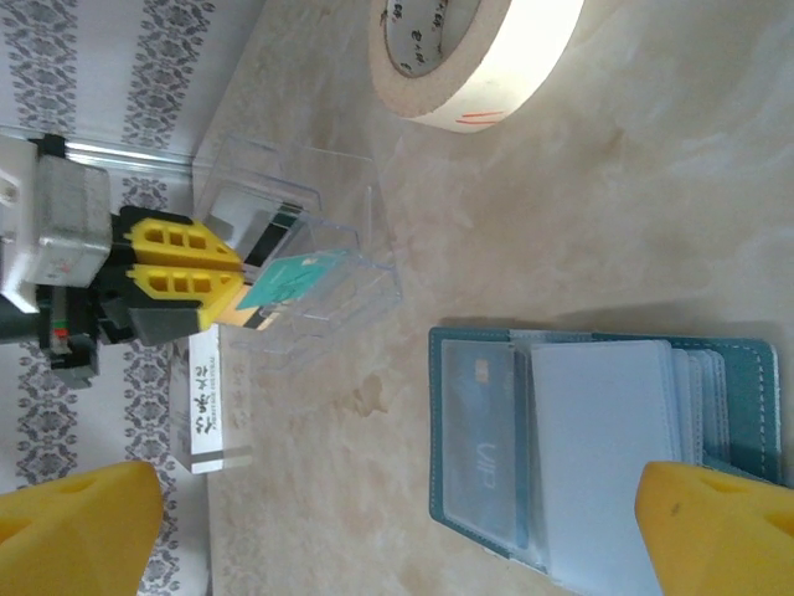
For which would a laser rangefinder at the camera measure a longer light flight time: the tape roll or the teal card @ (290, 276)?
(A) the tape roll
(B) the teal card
B
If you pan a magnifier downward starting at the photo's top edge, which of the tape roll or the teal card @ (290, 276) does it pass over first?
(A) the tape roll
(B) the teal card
A
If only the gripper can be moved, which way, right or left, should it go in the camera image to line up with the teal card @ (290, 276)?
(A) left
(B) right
A
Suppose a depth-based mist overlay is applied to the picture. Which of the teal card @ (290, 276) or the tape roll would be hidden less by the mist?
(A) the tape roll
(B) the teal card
A
